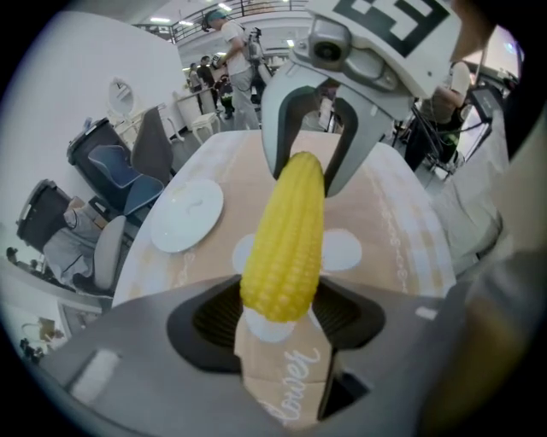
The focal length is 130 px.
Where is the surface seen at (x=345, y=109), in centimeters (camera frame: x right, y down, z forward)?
(5.8, -8.6, 8.0)

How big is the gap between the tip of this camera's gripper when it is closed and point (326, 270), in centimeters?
7.7

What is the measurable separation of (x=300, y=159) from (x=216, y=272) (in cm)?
17.1

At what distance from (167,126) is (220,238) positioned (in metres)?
3.434

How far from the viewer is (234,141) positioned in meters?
0.357

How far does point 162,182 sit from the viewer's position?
570mm

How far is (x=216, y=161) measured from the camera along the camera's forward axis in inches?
11.77

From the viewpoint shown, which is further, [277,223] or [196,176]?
[196,176]

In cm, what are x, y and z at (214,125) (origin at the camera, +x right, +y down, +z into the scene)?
(-101.6, -152.8, 182.5)

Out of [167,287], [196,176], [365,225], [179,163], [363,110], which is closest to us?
[363,110]

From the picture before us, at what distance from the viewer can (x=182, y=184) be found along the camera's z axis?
24.3 centimetres

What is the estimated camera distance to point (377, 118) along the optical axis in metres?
0.069

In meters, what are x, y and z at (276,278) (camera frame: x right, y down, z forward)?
(0.001, 0.035, 0.066)

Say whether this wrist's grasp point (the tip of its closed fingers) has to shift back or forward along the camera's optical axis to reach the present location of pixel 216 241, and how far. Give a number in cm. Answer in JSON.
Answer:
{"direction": "forward", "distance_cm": 7.0}

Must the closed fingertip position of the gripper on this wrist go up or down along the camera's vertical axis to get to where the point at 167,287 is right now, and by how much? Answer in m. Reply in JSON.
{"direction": "down", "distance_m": 0.054}

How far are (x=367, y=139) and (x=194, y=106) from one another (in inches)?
139.48

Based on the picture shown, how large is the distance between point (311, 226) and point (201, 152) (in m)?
0.404

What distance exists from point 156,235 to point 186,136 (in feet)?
10.909

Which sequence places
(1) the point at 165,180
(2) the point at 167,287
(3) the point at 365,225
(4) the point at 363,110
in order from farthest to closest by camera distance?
1. (1) the point at 165,180
2. (3) the point at 365,225
3. (2) the point at 167,287
4. (4) the point at 363,110

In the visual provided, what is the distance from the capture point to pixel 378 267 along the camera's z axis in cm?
14.7

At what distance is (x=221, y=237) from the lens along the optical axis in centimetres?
18.2

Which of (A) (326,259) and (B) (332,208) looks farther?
(B) (332,208)

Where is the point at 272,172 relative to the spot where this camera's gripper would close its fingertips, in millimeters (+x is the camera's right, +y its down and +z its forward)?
(-10, -96, 19)

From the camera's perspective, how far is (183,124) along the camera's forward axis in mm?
2363

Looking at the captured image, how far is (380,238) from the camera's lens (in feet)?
0.561

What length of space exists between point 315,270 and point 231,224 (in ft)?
0.503

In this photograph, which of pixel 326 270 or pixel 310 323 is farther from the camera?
pixel 326 270
